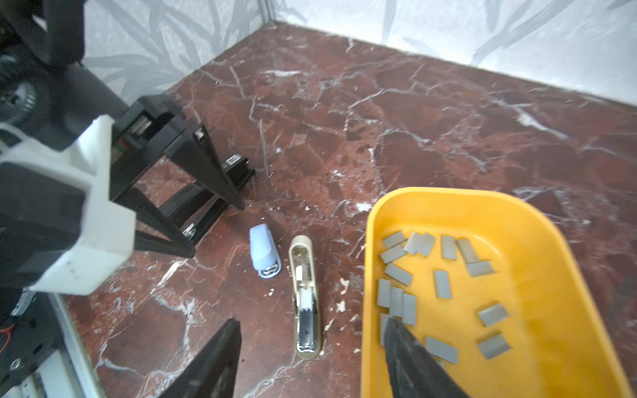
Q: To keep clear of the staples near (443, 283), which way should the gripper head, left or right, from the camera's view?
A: left
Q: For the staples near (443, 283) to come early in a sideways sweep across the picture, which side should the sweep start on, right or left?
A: right
